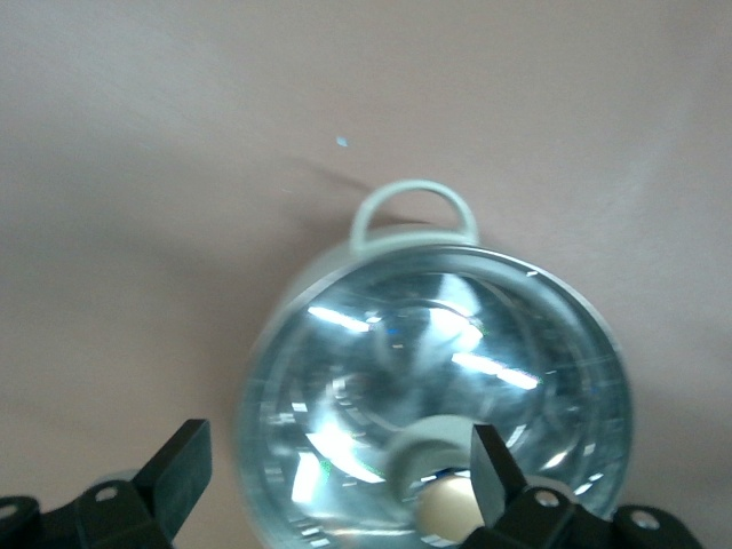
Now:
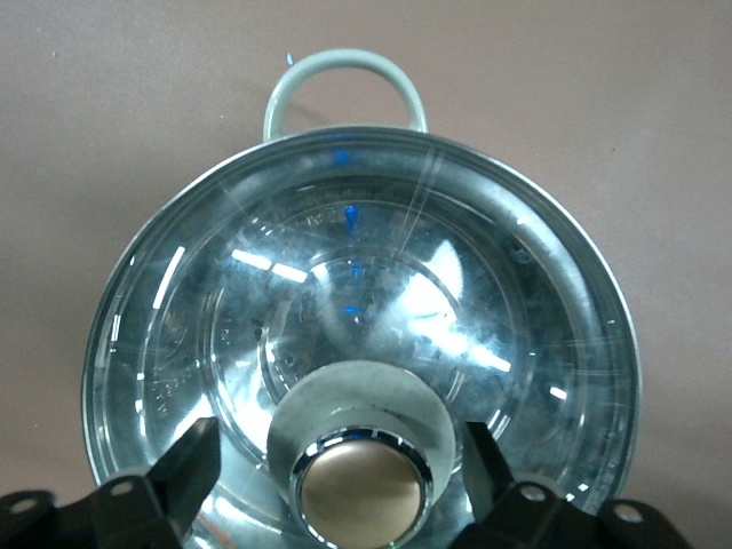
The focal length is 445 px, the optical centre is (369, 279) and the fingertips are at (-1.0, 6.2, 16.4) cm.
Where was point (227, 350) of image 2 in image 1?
[311, 390]
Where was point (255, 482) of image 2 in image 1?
[354, 498]
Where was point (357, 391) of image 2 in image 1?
[445, 442]
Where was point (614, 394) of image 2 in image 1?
[614, 401]
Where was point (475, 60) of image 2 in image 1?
[496, 137]
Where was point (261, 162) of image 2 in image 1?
[353, 270]
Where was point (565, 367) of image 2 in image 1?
[575, 381]
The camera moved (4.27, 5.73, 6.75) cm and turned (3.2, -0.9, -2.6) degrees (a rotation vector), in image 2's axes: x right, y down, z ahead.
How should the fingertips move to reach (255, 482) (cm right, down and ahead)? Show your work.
Same point in image 1: (354, 498)
Lens distortion: small
With the camera's turn undone = (354, 498) rotated by (-3.2, 0.9, 2.6) degrees = (350, 529)
Shift in x = 350 - 255 = 95 px
Pixels from centre = 350 - 369 = -19 px
Depth = (focal length * move right - pixels from centre * move ahead) / shift = (445 * 4.27 - (-19) * 6.75) / 95 = (1900.15 - (-128.25)) / 95 = 2028.4 / 95 = 21.4 cm
Right of the camera = (x - centre x) * depth / focal length = (255 - 369) * 21.4 / 445 = -5.5 cm
Down from the camera = (y - centre y) * depth / focal length = (482 - 279) * 21.4 / 445 = 9.8 cm
From the fingertips = (right, down, depth) - fingertips = (-5.5, 9.8, 21.4) - (-1.0, 6.2, 16.4) = (-4.5, 3.6, 5.0) cm
Between the fingers? no
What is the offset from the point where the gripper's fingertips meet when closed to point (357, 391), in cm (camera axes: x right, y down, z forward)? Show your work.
Same point in image 1: (445, 442)
Lens distortion: small
With the camera's turn undone = (445, 442) rotated by (-3.2, 0.9, 2.6) degrees = (446, 475)
Shift in x = 446 - 357 = 89 px
Pixels from centre = 446 - 369 = 77 px
Depth = (focal length * move right - pixels from centre * move ahead) / shift = (445 * 4.27 - 77 * 6.75) / 89 = (1900.15 - 519.75) / 89 = 1380.4 / 89 = 15.5 cm
Right of the camera = (x - centre x) * depth / focal length = (357 - 369) * 15.5 / 445 = -0.4 cm
Down from the camera = (y - centre y) * depth / focal length = (391 - 279) * 15.5 / 445 = 3.9 cm
From the fingertips = (right, down, depth) - fingertips = (-0.4, 3.9, 15.5) - (-1.0, 6.2, 16.4) = (0.6, -2.3, -0.9) cm
Between the fingers? no
